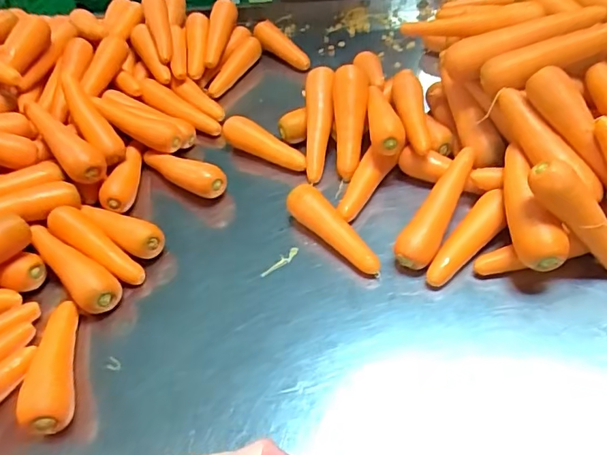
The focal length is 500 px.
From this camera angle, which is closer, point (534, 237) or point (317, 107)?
point (534, 237)

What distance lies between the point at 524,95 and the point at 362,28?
63.4 centimetres

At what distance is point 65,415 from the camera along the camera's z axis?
49.9cm

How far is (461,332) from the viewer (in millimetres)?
528

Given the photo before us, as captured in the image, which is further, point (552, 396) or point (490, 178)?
point (490, 178)

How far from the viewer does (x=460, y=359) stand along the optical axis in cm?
50.4

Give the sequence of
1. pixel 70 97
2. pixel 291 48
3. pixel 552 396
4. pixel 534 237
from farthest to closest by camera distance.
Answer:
pixel 291 48
pixel 70 97
pixel 534 237
pixel 552 396

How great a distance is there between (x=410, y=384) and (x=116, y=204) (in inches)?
19.33

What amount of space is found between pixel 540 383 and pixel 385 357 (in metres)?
0.151

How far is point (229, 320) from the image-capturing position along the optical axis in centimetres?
58.4

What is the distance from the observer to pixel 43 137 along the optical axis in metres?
0.818

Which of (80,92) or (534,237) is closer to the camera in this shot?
(534,237)

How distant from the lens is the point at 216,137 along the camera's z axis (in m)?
0.889

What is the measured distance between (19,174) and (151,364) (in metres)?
0.366

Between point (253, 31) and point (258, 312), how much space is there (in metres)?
0.762

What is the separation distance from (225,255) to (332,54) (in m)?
0.603

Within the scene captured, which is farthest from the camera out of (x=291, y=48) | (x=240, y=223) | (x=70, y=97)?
(x=291, y=48)

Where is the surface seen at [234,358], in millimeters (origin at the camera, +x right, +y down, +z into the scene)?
(-74, 141, 548)

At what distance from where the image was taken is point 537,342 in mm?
507

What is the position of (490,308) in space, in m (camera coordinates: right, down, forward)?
(0.208, 0.091, 0.548)

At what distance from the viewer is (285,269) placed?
0.634m

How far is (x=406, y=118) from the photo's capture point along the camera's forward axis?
80.5cm

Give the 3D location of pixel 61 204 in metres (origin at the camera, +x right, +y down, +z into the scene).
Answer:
(-0.330, -0.032, 0.710)
